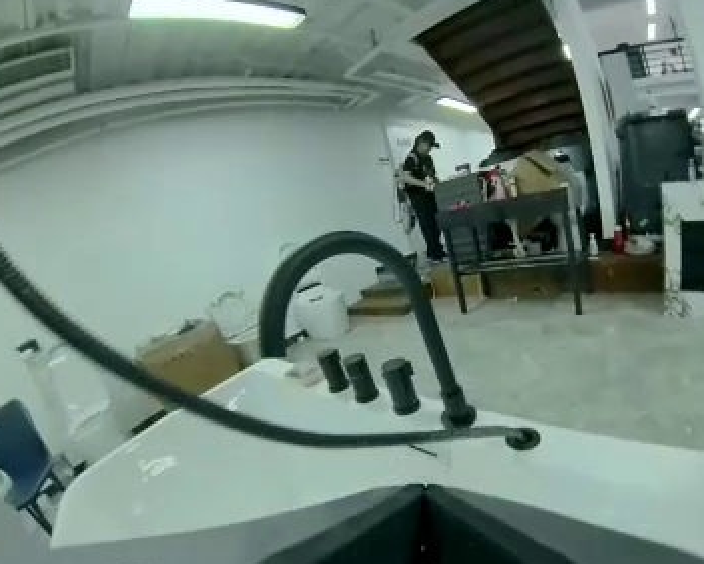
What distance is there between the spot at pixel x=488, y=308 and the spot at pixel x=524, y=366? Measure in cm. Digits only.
102.9
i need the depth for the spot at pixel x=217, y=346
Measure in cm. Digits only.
198.0
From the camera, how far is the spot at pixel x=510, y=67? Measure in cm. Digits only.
274.5
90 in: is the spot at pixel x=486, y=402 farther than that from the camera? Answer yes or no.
No.
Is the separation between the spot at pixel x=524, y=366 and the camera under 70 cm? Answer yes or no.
No.
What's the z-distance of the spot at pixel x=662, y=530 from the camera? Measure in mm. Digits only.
125
